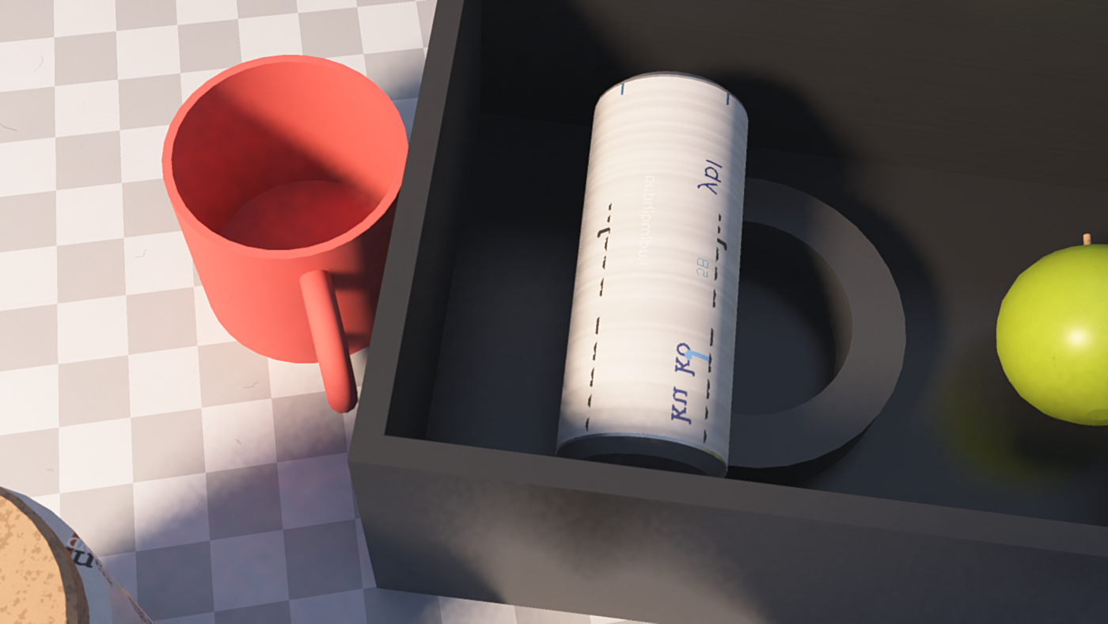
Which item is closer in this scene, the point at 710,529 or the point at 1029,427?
the point at 710,529

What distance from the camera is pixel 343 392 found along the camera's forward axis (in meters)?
0.420

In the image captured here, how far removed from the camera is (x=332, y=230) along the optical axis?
1.638ft

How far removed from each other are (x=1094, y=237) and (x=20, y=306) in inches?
15.92

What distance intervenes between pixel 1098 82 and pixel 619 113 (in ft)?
0.566

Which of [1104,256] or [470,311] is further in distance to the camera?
[470,311]

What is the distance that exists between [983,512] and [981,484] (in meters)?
0.136

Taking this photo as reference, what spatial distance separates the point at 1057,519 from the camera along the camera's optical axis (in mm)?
465

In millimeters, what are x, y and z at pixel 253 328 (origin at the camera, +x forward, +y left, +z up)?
(459, 103, -6)

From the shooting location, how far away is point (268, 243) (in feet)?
1.625

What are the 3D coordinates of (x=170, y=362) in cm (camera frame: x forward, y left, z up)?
(47.6, 13.6, -1.8)

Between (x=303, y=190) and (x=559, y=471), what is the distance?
21.2 centimetres

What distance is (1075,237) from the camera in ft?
1.697

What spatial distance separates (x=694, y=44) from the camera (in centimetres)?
47.6

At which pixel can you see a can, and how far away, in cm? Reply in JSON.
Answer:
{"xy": [657, 279], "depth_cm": 40.9}

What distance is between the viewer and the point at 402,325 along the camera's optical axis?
354 millimetres

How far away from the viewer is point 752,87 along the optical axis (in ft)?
1.622

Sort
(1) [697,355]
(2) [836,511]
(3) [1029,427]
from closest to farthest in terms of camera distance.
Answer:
(2) [836,511], (1) [697,355], (3) [1029,427]
